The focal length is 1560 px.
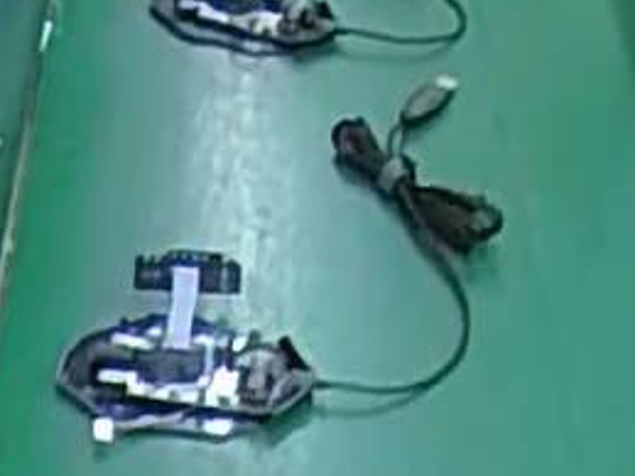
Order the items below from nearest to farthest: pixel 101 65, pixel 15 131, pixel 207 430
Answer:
pixel 207 430 < pixel 15 131 < pixel 101 65

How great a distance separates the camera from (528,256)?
81.3cm

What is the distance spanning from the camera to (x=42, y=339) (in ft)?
2.49

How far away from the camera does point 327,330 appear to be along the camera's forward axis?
0.79 m

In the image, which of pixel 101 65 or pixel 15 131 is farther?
pixel 101 65

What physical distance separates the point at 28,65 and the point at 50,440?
295 millimetres

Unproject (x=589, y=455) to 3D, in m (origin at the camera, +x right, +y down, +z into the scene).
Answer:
(0.123, 0.098, 0.719)

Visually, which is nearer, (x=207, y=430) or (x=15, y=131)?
(x=207, y=430)

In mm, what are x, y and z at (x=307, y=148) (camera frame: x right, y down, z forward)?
(-6, -49, 865)

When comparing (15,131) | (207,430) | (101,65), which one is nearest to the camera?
(207,430)

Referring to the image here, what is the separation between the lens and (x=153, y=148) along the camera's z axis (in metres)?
0.90

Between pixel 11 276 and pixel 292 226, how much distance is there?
0.15 meters

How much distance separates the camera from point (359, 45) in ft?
3.07

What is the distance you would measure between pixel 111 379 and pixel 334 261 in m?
0.15

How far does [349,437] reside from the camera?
729 mm

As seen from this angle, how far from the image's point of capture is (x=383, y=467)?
717 millimetres

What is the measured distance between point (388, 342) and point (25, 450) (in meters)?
0.18

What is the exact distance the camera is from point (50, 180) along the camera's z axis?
0.90 meters

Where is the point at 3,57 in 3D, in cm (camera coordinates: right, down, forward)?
(-18.7, -10.7, 92.2)

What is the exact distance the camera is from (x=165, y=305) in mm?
765

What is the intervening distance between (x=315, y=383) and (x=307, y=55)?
264 millimetres

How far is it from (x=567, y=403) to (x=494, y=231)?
0.11m
